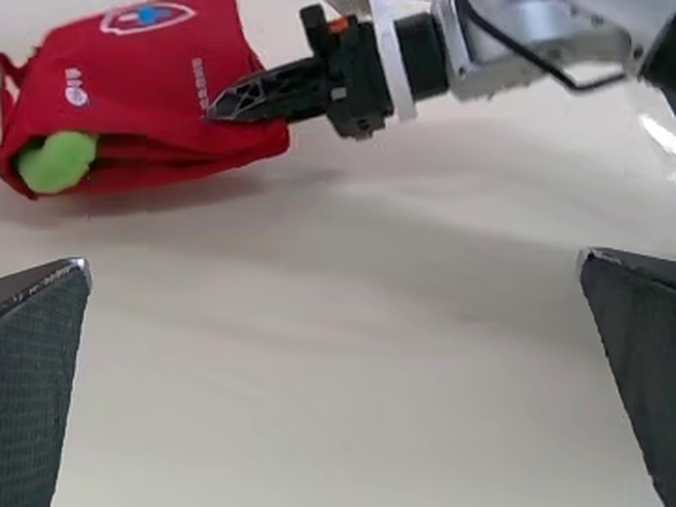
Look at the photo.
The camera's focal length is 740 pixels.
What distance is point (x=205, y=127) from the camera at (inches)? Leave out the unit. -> 16.0
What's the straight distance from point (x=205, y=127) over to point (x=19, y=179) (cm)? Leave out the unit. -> 10.6
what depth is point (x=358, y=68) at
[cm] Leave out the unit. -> 39.0
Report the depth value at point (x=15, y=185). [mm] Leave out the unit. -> 390
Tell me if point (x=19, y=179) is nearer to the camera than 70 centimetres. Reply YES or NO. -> YES.
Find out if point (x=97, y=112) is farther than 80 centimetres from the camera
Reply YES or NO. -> NO.
